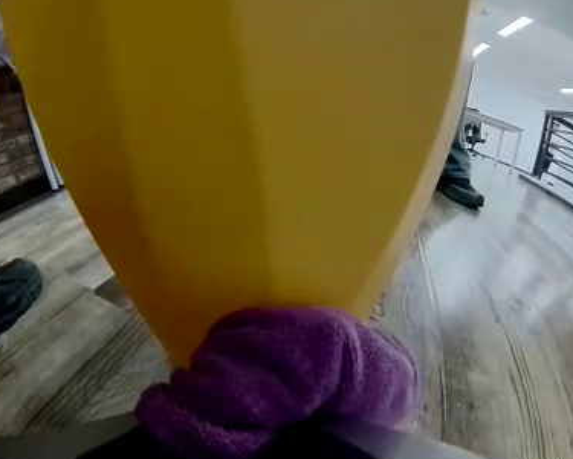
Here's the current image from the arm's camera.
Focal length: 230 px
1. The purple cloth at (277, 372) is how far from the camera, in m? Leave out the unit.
0.072
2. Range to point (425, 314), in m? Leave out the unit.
0.240
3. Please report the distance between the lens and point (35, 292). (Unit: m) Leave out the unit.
0.195
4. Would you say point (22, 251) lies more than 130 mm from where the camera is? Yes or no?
yes
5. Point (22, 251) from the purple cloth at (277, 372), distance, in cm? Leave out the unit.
61.2
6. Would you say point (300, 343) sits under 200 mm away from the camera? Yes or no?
yes
